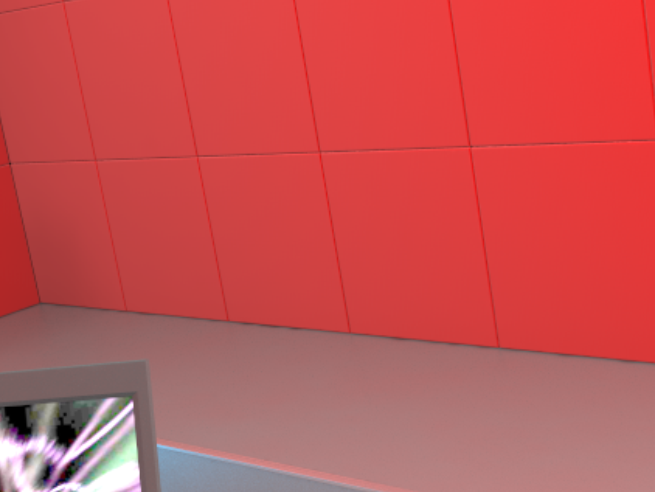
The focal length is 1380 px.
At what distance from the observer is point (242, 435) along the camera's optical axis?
120 inches

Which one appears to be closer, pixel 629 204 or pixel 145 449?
pixel 145 449

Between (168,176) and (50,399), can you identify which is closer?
(50,399)

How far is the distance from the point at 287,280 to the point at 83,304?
1.04 metres

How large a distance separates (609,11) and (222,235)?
1.46 meters

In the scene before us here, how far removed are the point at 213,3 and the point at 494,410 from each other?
1459mm

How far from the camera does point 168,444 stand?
3058 mm

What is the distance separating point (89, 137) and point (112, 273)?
45 cm

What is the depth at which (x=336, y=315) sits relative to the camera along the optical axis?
375 centimetres

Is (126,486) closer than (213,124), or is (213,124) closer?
(126,486)

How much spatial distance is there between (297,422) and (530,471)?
661mm

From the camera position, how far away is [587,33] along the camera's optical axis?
9.76 ft

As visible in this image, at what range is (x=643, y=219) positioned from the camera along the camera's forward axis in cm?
300

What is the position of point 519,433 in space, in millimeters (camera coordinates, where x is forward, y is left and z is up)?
(2786, -385, -378)

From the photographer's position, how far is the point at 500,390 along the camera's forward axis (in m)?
3.07

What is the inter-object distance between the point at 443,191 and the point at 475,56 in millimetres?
353

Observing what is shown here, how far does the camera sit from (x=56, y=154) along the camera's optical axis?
14.7 ft

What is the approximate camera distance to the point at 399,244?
3.51m

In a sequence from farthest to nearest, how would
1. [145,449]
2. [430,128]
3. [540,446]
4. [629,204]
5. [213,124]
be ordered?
[213,124] > [430,128] > [629,204] > [540,446] > [145,449]

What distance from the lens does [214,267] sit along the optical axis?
13.3 ft

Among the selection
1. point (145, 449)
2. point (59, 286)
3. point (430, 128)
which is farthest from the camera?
point (59, 286)

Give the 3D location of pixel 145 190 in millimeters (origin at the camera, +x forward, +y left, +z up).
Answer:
(4190, 558, 171)

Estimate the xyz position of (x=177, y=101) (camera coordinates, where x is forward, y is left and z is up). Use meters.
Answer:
(3.97, 0.43, 0.42)
